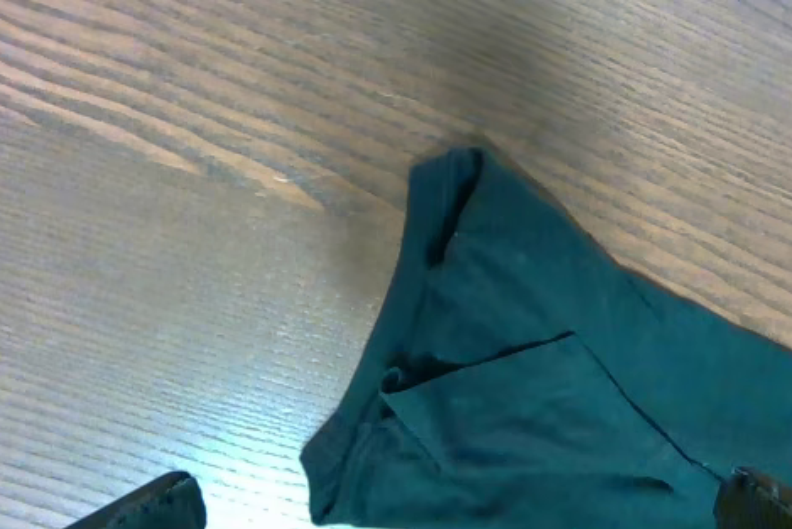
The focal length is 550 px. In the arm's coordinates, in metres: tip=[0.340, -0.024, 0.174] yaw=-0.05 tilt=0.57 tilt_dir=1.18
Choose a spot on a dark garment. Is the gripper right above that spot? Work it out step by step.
Dark garment: pixel (561, 398)
Spot straight below the gripper: (384, 401)
Offset right in the image ~ 0.094 m
Offset up in the image ~ 0.001 m
Image right, in the arm's axes = (cos(yaw), sin(yaw)) = (cos(-0.05), sin(-0.05)) = (0.999, -0.050)
Image up, in the arm's axes = (-sin(yaw), cos(yaw)) = (0.050, 0.999)
Move = offset right * image right + offset up * image up = 0.094 * (0.999, -0.050) + 0.001 * (0.050, 0.999) = (0.094, -0.004) m
New position = tip + move = (0.340, -0.024) + (0.094, -0.004) = (0.434, -0.028) m
Length of the move = sqrt(0.094**2 + (-0.004)**2) = 0.094 m
Lined up (within 0.02 m)? 0.094 >= 0.02, so no
